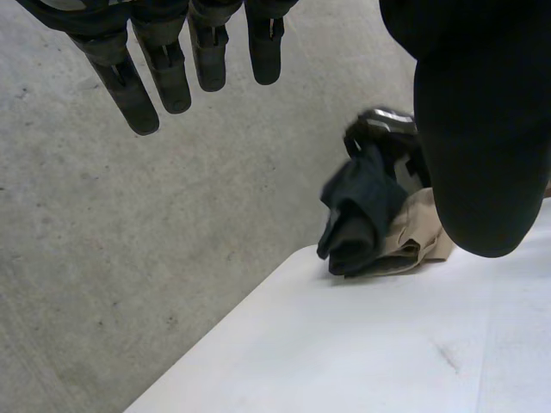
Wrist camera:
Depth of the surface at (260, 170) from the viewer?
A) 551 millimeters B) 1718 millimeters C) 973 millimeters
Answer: C) 973 millimeters
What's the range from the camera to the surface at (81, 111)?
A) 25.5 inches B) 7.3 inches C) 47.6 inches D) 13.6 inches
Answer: A) 25.5 inches
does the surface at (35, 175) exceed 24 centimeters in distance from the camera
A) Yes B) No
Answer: A) Yes
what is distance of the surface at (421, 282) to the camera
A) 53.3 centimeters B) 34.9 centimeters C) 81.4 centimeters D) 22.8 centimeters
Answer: A) 53.3 centimeters
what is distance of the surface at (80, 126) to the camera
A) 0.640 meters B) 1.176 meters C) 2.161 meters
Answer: A) 0.640 meters
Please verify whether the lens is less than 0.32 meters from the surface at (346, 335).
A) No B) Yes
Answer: A) No
